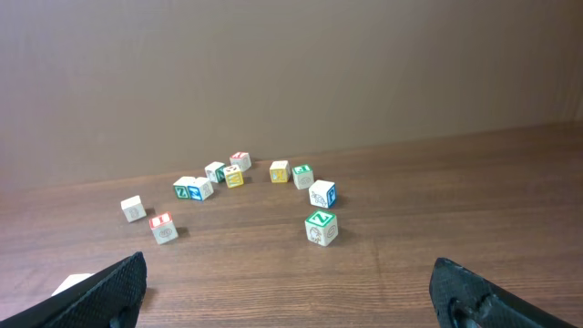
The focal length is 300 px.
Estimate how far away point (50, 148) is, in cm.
66.4
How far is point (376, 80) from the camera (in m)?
0.563
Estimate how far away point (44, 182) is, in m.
0.705
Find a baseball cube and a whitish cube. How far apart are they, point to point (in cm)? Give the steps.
Baseball cube: pixel (321, 221), depth ≈ 36.9 cm
Whitish cube: pixel (322, 189), depth ≈ 43.7 cm
Gap in the image plane ≈ 3.5 cm
Depth gap = 43.7 - 36.9 = 6.8 cm
Total distance = sqrt(gap in the image plane^2 + depth gap^2) = sqrt(3.5^2 + 6.8^2) = 7.6 cm
